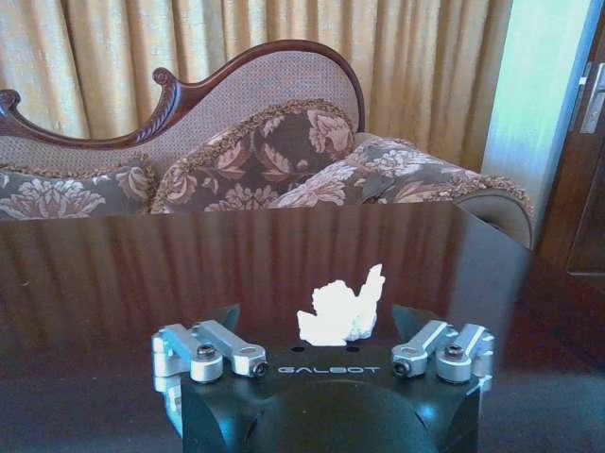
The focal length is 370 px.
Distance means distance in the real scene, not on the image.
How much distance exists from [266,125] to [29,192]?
2.682 ft

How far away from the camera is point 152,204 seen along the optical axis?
4.411 ft

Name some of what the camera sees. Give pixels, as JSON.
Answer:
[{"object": "crumpled white scrap", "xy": [342, 307]}]

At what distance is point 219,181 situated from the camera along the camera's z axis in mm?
1276

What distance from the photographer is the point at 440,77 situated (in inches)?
84.24

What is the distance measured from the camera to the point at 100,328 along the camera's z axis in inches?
8.89

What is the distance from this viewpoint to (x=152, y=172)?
1355 mm

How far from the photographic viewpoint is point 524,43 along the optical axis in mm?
1603

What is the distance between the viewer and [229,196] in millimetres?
1276

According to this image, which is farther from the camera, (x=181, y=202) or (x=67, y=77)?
(x=67, y=77)

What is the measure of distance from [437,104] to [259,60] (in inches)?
48.29

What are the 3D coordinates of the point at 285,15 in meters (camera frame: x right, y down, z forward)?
(-0.070, -1.103, 1.897)

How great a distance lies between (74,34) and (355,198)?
1.658 m

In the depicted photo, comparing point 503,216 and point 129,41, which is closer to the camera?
point 503,216

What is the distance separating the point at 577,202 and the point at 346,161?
3.298ft

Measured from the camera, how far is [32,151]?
1368 millimetres

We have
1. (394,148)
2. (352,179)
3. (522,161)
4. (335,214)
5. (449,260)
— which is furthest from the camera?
(522,161)

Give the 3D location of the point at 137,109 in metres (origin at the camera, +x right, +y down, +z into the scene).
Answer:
(-0.839, -0.621, 1.916)
